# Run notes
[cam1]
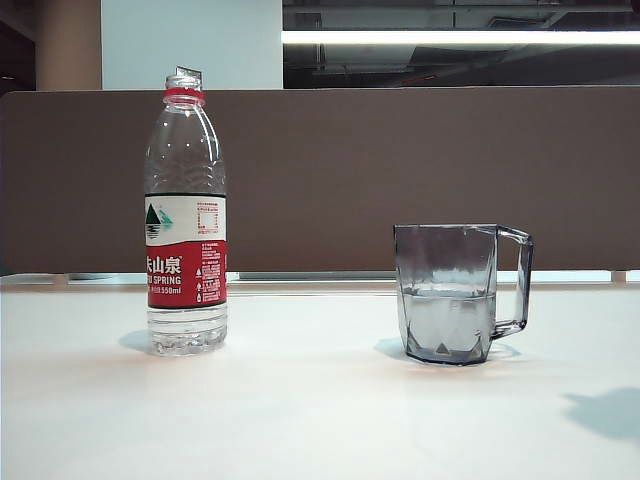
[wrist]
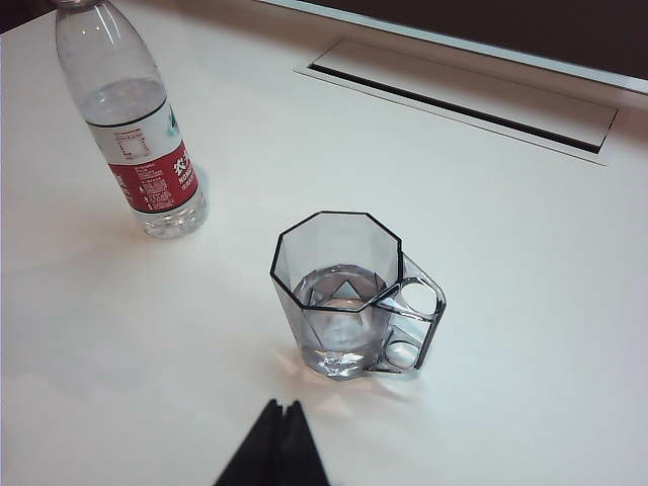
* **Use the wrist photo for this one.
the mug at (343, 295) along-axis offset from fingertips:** 210 millimetres
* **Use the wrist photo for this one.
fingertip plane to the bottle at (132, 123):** 264 millimetres
